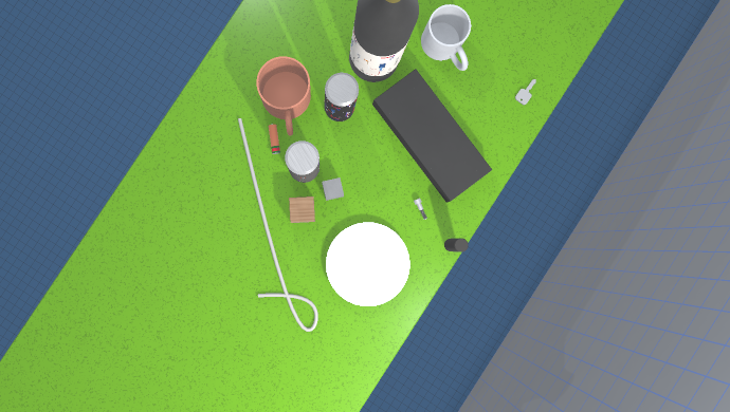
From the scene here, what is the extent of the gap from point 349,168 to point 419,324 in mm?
763

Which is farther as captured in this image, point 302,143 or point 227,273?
point 227,273

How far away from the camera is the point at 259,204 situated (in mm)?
1104

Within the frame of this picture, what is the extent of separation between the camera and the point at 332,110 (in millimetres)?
1046

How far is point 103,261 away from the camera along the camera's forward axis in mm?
1085

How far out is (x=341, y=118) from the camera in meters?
1.10

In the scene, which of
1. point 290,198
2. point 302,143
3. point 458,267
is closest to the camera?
point 302,143

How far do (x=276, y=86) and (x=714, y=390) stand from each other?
820 millimetres

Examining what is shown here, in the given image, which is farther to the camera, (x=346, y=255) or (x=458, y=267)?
(x=458, y=267)

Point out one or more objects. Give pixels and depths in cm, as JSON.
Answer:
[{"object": "bottle", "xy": [382, 27], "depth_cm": 88.7}, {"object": "mug", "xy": [284, 89], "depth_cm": 112.1}, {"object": "cube", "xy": [332, 188], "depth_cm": 108.9}, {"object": "block", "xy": [302, 209], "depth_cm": 107.3}]

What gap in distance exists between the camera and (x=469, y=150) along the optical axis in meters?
1.10

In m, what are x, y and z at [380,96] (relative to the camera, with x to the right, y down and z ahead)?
(0.026, -0.186, 1.096)

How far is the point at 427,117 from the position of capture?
110.0cm

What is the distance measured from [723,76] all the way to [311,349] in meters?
1.15

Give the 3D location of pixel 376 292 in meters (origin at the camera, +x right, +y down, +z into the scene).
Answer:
(0.019, 0.149, 1.106)

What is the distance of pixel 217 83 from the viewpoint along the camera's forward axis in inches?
43.99

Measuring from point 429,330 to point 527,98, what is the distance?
813 millimetres

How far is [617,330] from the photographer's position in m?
1.24
